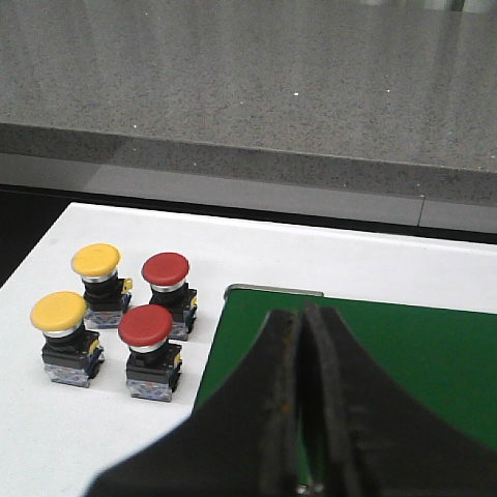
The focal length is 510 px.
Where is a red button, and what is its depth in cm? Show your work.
Position in the image: (145, 325)
Edge pixels: (119, 333), (170, 318)
Size in pixels = √((170 - 119)² + (333 - 318)²) = 53 px
Real size ≈ 3.6 cm
Distance = focal length · real size / size in pixels = 510 · 3.6 / 53 = 34.6 cm
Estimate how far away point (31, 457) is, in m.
0.36
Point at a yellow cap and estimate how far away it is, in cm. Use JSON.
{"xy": [60, 311], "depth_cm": 37.3}
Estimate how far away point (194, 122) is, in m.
0.58
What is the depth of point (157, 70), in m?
0.70
